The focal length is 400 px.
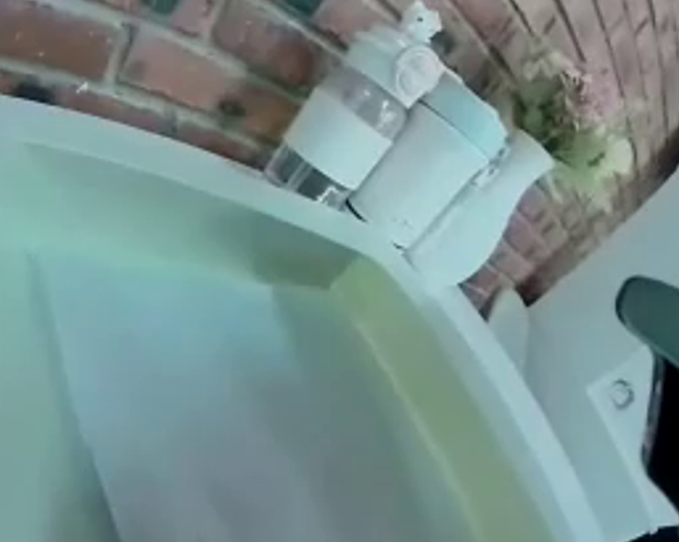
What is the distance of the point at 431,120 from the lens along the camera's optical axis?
1.269 ft

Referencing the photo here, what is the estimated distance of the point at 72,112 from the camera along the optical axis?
0.895 feet

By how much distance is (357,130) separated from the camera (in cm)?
33.8

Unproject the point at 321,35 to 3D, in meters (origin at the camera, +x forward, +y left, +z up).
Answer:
(0.383, 0.003, 0.219)

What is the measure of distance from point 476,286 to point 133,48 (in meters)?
0.858

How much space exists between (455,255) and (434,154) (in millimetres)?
155

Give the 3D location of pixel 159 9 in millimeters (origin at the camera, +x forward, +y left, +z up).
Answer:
(285, 117, 215)

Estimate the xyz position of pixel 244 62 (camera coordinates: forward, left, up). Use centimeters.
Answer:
(35.8, 7.1, 19.1)

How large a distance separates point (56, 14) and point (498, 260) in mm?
896

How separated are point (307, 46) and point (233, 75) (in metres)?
0.076

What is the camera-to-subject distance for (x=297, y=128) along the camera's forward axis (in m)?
0.350

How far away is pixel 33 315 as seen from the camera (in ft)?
0.353

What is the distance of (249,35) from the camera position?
0.345m

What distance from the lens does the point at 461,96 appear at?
37.8cm

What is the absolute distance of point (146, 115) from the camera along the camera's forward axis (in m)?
0.333

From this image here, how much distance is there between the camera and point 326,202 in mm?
366

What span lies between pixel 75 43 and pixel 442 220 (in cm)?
37.8
